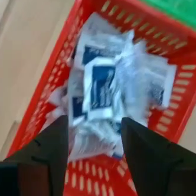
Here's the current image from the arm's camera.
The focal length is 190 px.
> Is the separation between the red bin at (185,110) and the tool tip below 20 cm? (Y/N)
Y
